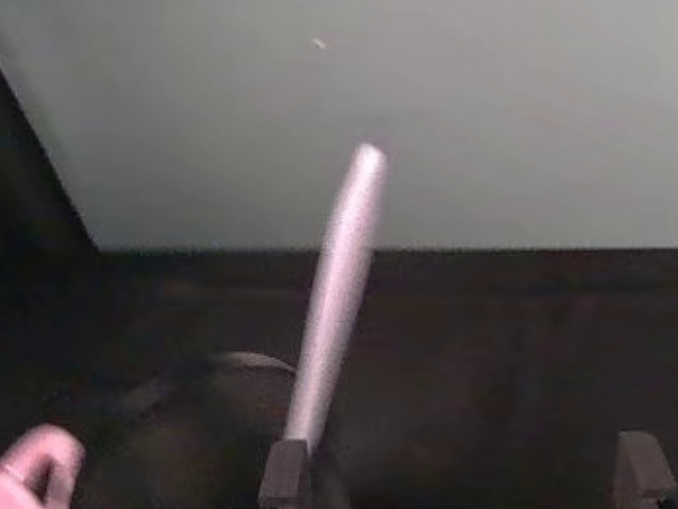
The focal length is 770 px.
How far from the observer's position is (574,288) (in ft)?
1.383

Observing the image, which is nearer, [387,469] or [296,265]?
[387,469]

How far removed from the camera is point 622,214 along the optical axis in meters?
0.775

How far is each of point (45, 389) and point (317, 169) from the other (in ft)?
1.478

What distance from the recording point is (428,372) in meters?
0.411

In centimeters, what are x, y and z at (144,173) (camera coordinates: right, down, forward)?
(-23.9, -10.2, 97.0)

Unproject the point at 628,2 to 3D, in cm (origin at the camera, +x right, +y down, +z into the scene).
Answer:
(25.6, -22.3, 64.0)

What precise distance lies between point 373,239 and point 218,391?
0.620 meters

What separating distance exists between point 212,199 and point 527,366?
0.629 metres

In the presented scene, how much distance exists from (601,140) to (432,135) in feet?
0.569

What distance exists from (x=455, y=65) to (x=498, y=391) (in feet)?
1.420

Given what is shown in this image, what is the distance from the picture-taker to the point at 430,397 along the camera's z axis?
1.306 ft

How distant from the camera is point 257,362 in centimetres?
29.0

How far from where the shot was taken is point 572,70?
2.286ft

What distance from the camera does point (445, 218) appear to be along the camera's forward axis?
2.807ft

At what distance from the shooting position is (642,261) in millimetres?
422

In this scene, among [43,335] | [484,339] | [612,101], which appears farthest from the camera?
[612,101]

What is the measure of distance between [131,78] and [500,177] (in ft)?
1.425

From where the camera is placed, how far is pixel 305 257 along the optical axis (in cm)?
51.8

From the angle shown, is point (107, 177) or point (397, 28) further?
point (107, 177)

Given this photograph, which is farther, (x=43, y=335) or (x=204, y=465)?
(x=43, y=335)

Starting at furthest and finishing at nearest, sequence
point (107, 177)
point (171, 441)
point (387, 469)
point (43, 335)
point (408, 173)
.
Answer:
point (107, 177), point (408, 173), point (43, 335), point (387, 469), point (171, 441)

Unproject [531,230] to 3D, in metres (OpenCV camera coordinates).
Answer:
(0.211, -0.027, 0.826)
